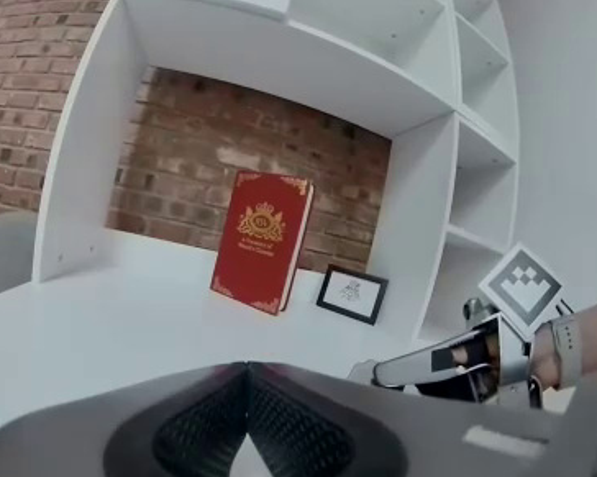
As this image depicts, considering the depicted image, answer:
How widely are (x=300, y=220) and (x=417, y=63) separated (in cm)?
58.2

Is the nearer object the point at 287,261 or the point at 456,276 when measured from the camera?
the point at 287,261

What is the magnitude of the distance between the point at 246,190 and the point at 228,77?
0.994 ft

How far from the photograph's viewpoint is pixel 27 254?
0.42m

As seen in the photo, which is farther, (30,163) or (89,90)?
(30,163)

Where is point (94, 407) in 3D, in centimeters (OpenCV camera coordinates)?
(-6.0, 5.3, 5.0)

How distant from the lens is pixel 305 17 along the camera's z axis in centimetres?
59.5

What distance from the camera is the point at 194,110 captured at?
0.58 m

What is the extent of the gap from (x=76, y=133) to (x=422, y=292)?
2.302 ft

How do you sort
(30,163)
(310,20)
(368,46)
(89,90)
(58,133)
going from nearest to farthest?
(58,133) < (89,90) < (30,163) < (310,20) < (368,46)

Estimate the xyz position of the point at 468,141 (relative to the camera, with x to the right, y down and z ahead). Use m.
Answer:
(0.437, -0.242, 0.569)

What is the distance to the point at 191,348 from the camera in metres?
0.27

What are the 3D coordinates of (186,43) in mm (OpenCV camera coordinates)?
(-214, -411, 400)

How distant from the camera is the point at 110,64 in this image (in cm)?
30.8

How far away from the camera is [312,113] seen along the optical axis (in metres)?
0.70

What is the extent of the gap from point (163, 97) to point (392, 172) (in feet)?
2.17

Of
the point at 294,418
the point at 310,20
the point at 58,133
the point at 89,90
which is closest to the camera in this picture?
the point at 294,418

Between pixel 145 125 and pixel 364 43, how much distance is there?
27.66 inches

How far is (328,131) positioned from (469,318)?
632mm

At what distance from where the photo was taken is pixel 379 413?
6.7 cm

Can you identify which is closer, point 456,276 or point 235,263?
point 235,263

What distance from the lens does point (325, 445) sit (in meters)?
0.06

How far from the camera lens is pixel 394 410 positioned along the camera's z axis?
68 mm
